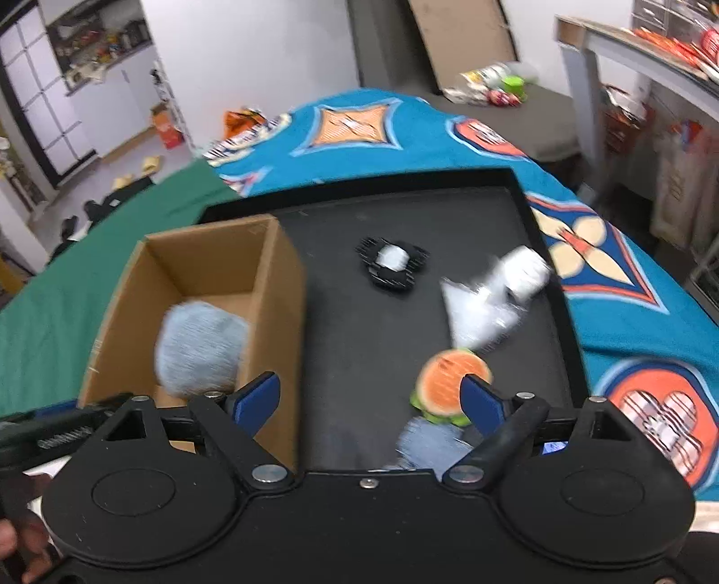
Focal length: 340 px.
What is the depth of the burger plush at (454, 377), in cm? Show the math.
True size ≈ 6.0 cm
Edges: (430, 420), (470, 351)
Apparent size = √((470 − 430)² + (420 − 351)²) = 80 px
Distance from the camera = focal length × true size / apparent size = 340 × 6.0 / 80 = 25.5 cm
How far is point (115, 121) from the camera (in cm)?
171.5
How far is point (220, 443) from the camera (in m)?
0.06
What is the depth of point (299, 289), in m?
0.29
